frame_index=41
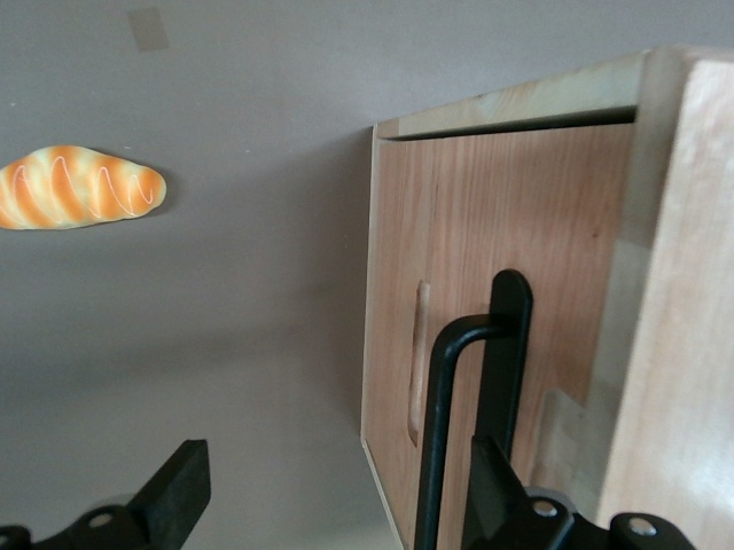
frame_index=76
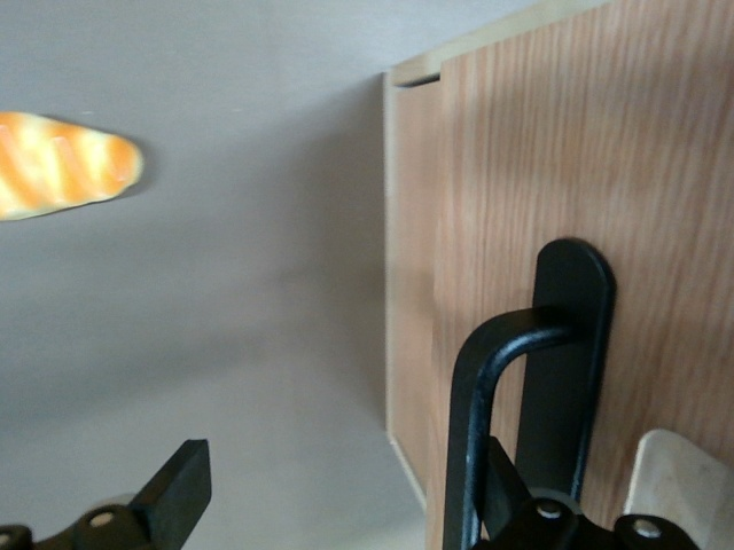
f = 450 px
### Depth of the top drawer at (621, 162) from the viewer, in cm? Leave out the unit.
12.7

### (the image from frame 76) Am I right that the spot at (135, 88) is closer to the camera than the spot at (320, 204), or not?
Yep

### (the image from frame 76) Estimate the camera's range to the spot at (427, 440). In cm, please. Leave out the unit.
34.3

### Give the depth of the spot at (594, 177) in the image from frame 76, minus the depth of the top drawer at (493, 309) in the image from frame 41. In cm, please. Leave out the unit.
-6.4

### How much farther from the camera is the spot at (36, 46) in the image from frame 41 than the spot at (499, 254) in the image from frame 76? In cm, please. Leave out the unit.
15.0

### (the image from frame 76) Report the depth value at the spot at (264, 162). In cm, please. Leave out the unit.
33.7

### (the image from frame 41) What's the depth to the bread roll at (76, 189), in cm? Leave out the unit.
33.5

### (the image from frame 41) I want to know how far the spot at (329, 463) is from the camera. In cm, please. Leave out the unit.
49.6

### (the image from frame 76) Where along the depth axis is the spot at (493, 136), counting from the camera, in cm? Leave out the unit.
18.5

